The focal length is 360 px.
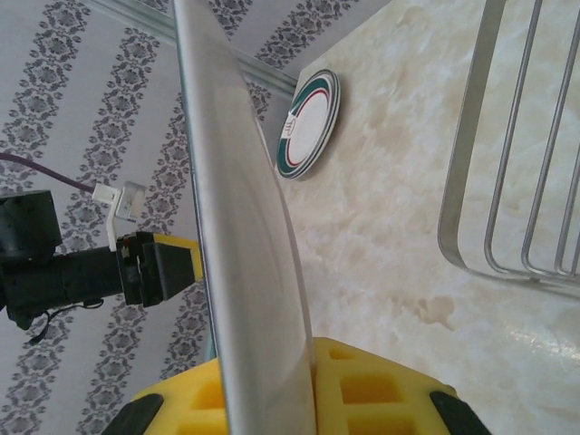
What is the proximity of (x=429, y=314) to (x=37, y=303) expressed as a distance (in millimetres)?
383

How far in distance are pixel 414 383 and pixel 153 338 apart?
80.4 centimetres

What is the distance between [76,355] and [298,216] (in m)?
0.53

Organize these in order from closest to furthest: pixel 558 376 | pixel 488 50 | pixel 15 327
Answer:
pixel 558 376 < pixel 488 50 < pixel 15 327

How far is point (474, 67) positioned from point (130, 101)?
2.131 feet

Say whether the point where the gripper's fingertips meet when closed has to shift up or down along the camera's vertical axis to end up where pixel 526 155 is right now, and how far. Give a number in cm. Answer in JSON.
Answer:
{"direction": "up", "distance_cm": 8.8}

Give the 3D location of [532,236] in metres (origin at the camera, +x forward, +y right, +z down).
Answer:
(0.259, 0.178, 0.011)

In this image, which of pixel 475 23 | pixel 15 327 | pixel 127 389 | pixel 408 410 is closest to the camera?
pixel 408 410

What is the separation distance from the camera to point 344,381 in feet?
0.23

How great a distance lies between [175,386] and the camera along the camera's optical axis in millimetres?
66

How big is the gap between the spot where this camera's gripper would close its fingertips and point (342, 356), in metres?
0.02

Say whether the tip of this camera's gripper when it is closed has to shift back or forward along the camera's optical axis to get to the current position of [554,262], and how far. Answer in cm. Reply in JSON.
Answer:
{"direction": "forward", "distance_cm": 14.8}

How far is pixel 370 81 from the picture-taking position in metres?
0.53

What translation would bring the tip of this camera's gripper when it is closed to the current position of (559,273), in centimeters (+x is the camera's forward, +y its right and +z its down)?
(14.3, 18.0, 0.0)

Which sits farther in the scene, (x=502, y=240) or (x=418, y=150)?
(x=418, y=150)

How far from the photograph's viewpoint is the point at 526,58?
303mm

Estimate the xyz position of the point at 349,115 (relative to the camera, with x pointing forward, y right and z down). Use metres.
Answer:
(0.557, 0.093, -0.165)

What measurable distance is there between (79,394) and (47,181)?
1.414 feet

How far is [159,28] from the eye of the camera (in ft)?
2.42

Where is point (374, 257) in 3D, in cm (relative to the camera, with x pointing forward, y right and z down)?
(41.2, 9.8, 4.2)

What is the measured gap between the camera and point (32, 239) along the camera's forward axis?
344mm

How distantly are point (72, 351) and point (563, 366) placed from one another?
79.5cm

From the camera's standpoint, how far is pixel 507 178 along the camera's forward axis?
0.29 metres

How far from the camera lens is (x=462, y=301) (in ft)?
0.97

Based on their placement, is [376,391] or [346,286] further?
[346,286]

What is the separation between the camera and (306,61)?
2.511 ft

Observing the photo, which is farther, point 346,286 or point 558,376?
point 346,286
